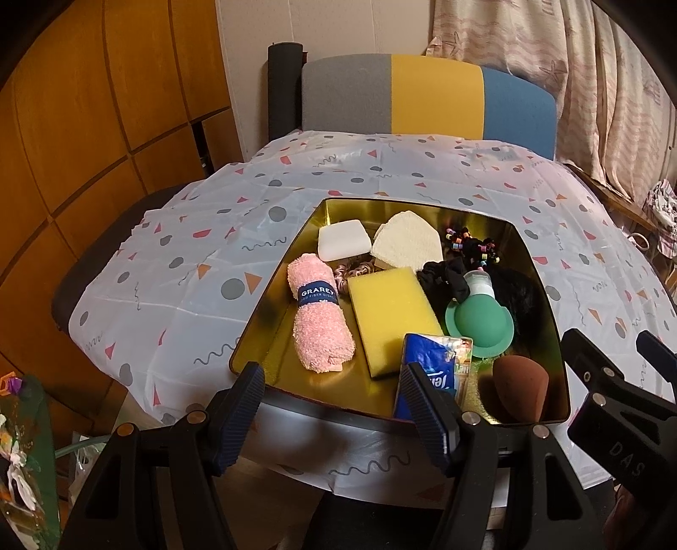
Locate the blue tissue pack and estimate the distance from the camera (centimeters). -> [436, 364], 16.8 centimetres
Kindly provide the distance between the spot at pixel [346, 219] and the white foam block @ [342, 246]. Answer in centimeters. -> 10.5 centimetres.
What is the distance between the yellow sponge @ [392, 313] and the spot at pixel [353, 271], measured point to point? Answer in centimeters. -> 7.6 centimetres.
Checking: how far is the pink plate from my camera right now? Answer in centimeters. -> Not in view.
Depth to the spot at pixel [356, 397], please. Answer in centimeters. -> 21.0 centimetres.
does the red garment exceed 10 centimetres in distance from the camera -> Not in this picture.
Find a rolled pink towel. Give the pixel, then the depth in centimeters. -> [318, 313], 22.1 centimetres
